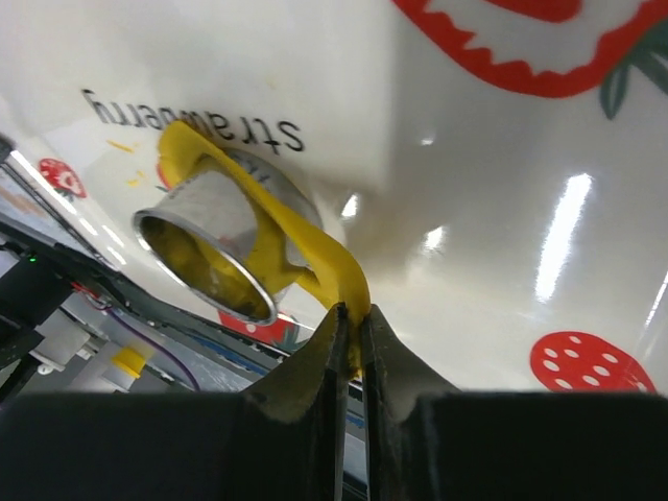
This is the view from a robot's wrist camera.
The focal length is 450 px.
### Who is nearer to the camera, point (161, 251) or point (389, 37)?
point (389, 37)

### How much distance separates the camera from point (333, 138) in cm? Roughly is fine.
13

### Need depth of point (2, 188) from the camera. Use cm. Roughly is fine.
40

